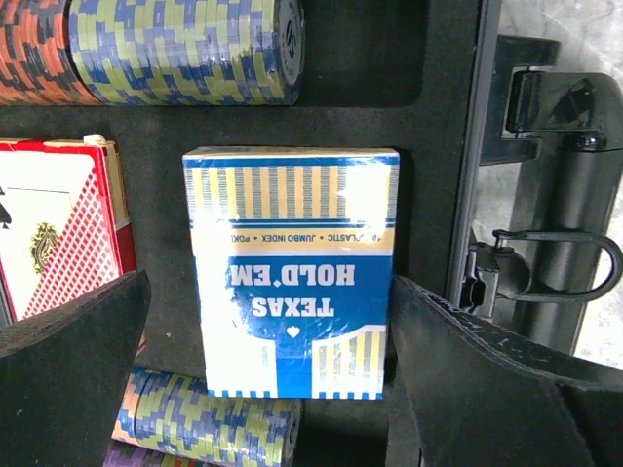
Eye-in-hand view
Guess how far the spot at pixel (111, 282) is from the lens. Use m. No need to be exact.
0.12 meters

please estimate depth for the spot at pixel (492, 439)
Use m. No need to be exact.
0.08 meters

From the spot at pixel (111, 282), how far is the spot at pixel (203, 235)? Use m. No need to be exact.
0.03 meters

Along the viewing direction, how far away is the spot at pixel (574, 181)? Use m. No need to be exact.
0.15 meters

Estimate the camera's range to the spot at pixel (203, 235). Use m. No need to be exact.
0.13 meters

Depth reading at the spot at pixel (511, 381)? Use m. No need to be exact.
0.07 meters

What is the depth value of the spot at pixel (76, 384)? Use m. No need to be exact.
0.09 meters

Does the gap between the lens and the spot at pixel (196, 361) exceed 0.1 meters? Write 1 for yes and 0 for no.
1

